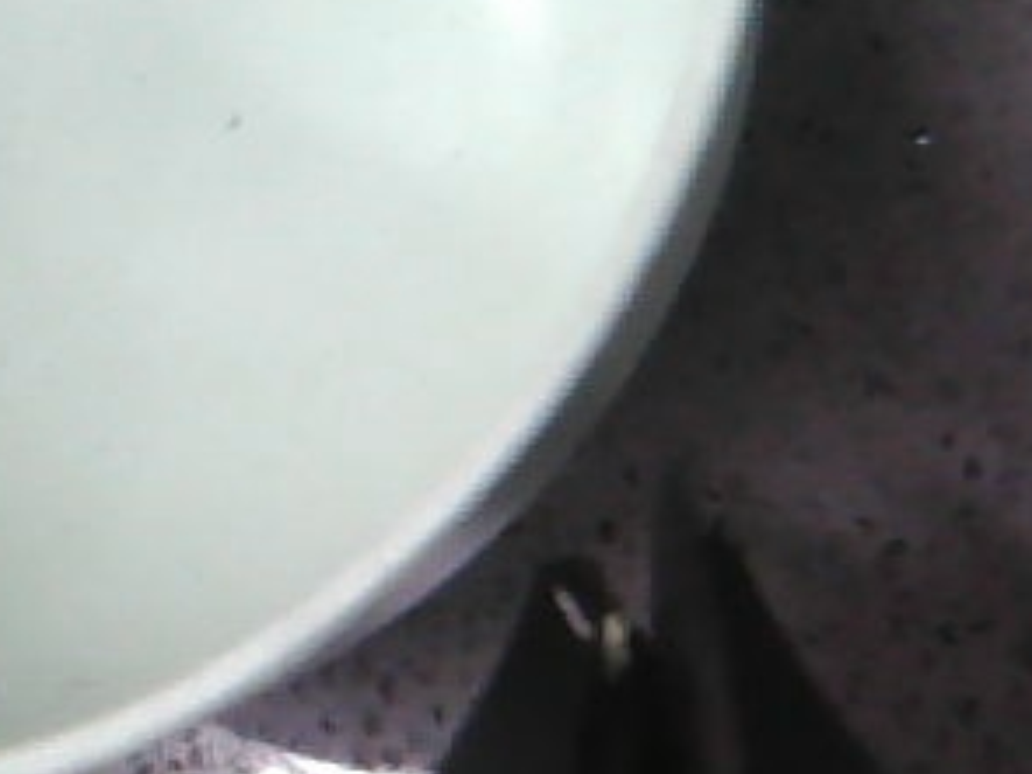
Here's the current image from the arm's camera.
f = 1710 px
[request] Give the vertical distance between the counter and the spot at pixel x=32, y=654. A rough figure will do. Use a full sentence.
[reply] Relative to the counter, the height of the spot at pixel x=32, y=654 is 2 cm.
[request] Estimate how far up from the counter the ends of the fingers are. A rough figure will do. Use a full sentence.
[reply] The fingertips are 3 cm off the counter.
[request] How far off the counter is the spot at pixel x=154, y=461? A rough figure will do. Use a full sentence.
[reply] Measured up from the counter, the spot at pixel x=154, y=461 is at 0 cm.
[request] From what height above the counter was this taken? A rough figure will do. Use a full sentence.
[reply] The camera is 15 cm above the counter.
